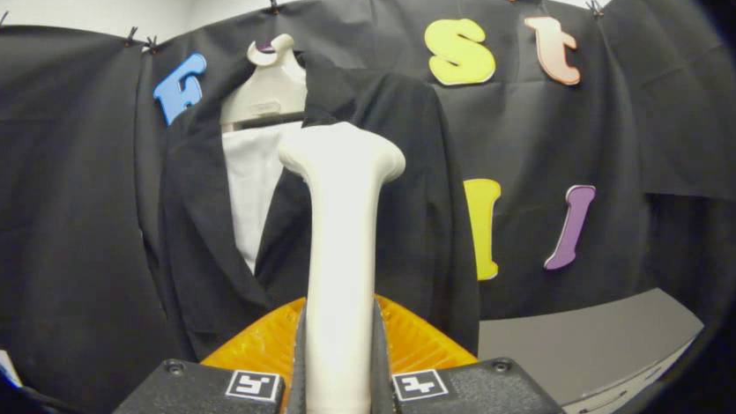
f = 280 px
Guess how far the black jacket at (x=195, y=234) is from the lens. (Unit: inches) Number only. 12.4
Guess how far the spot at (x=227, y=84) is from the lens. (Unit: inches) Number only. 12.6
Guess how far the garment steamer at (x=339, y=252) is from the lens. (Unit: inches) Number only. 5.0
